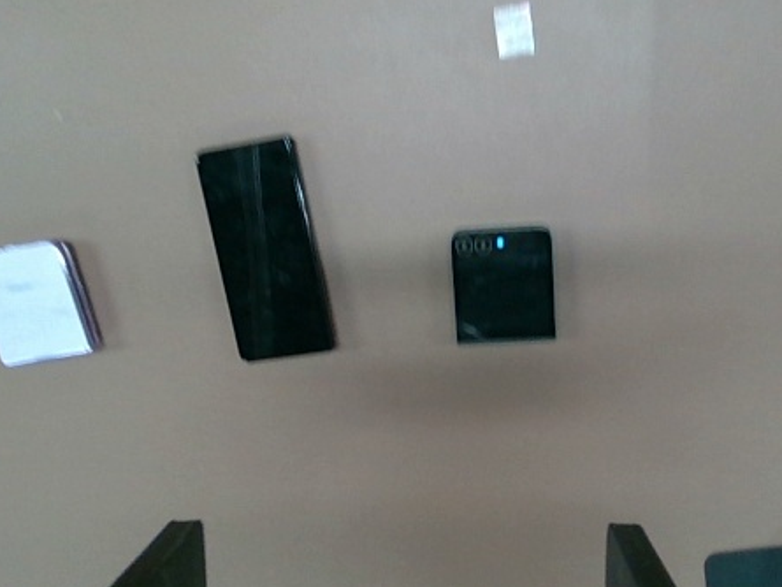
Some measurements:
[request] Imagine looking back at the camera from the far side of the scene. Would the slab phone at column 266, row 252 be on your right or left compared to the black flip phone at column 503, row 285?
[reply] right
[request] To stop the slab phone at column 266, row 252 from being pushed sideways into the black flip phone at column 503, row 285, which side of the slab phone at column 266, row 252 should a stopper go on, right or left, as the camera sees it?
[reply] right
